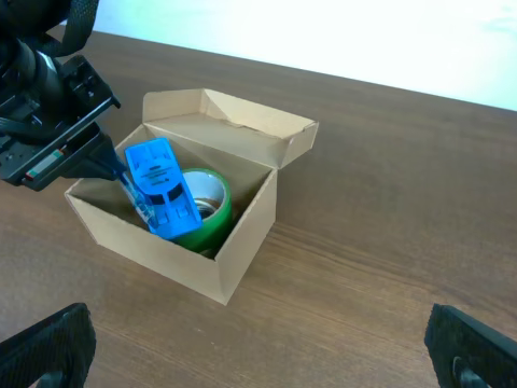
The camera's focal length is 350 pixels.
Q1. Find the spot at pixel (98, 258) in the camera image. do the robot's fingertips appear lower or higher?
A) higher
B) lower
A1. B

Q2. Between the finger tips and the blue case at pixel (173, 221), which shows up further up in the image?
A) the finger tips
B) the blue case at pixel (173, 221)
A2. B

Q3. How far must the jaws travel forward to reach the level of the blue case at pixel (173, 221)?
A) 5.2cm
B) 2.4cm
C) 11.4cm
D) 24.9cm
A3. D

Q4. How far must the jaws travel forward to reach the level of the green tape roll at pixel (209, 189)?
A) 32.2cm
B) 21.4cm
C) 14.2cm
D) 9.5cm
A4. A

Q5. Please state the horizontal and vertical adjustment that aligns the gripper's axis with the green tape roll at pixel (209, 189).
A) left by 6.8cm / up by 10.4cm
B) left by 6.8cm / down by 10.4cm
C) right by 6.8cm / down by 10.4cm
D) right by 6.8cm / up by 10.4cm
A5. B

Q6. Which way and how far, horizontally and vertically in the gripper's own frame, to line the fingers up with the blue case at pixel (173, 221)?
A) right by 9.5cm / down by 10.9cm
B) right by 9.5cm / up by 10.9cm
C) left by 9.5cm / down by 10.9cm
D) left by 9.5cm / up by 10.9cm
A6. C

